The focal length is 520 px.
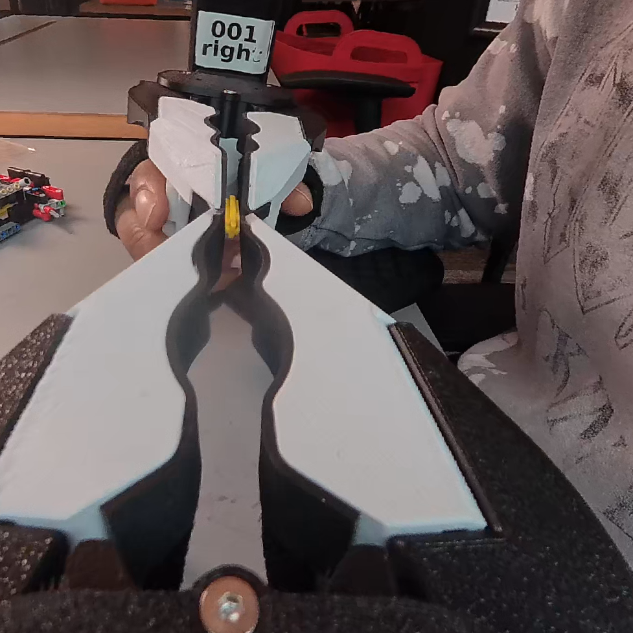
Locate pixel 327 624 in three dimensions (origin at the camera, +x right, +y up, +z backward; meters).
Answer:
(0.000, -0.029, -0.054)

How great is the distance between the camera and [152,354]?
86 mm

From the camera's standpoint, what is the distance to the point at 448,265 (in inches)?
26.20

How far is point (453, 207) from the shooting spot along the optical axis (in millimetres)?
434

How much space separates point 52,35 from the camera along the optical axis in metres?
1.167

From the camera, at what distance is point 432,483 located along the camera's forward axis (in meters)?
0.074

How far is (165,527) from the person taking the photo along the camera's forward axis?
7.3 cm

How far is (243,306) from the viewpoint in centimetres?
37.1

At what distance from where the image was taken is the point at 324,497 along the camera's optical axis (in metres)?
0.070

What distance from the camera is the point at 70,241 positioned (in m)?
0.425
